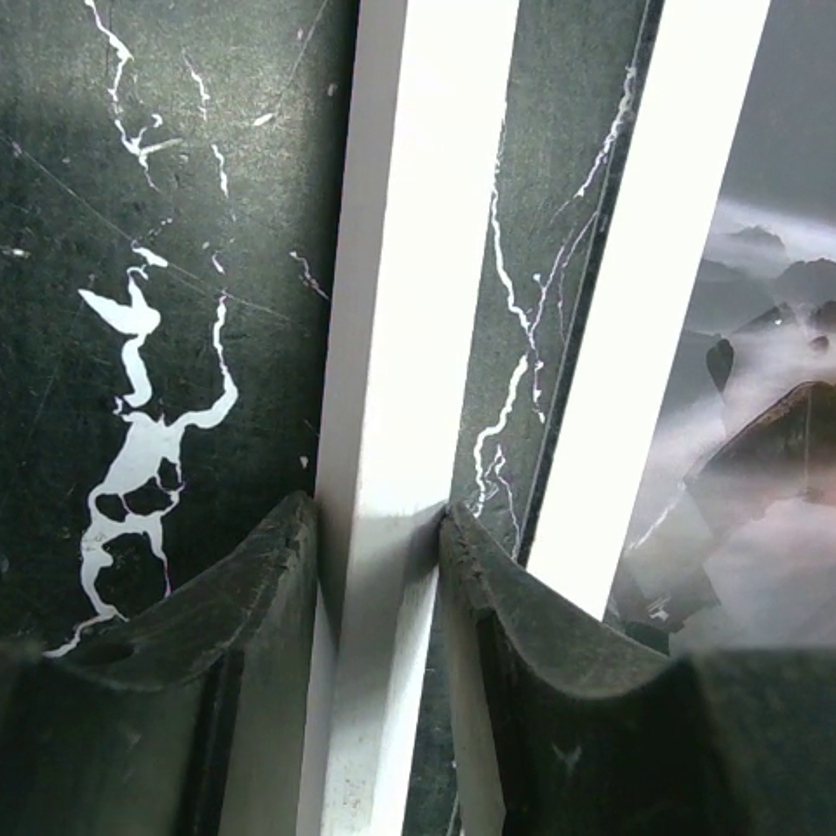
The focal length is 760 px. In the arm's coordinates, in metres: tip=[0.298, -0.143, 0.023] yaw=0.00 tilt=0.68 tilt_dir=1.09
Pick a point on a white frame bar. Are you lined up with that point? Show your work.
White frame bar: pixel (702, 60)
Going straight down, the gripper lands at: (376, 515)
Error right in the image ≈ 0.073 m
Error up in the image ≈ 0.088 m
Image right, in the arm's axes = (cos(yaw), sin(yaw)) = (cos(0.00), sin(0.00)) = (1.000, 0.000)
Image up, in the arm's axes = (-sin(yaw), cos(yaw)) = (0.000, 1.000)
Move = error right × image right + error up × image up = 0.073 × (1.000, 0.000) + 0.088 × (0.000, 1.000) = (0.073, 0.088) m
New position = tip + move = (0.298, -0.143) + (0.073, 0.088) = (0.371, -0.055) m
Length of the move = √(0.073² + 0.088²) = 0.114 m
Lined up (within 0.02 m)? 0.114 ≥ 0.02, so no
